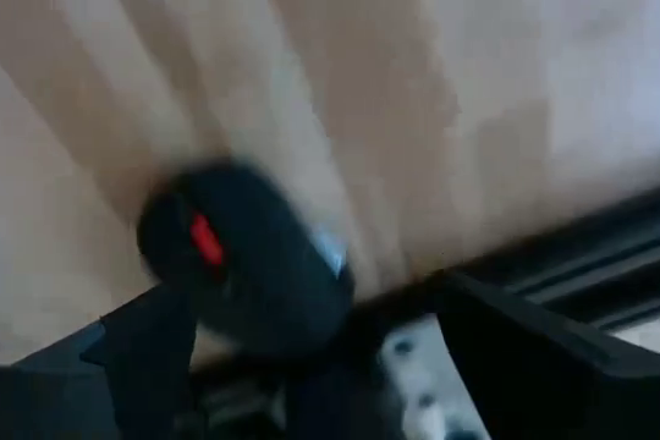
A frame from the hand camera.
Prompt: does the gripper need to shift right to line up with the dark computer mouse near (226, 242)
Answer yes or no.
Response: No.

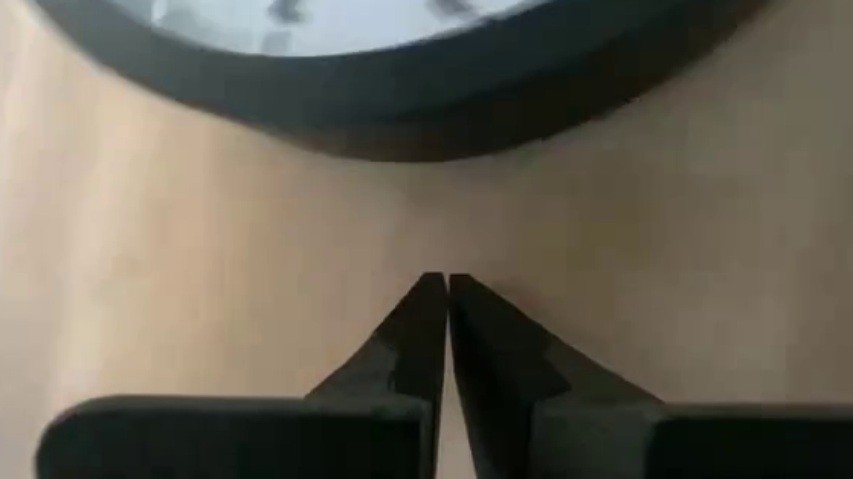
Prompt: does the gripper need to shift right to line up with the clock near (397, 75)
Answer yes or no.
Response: No.

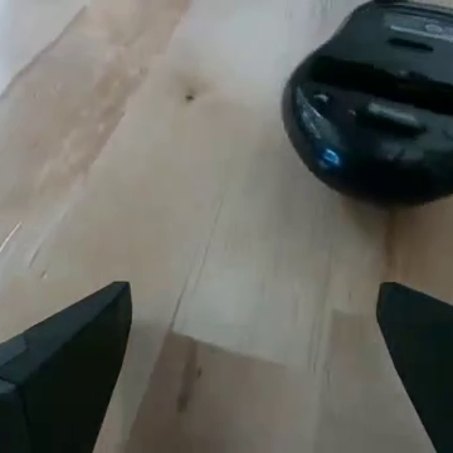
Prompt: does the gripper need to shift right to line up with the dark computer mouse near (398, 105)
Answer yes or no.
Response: Yes.

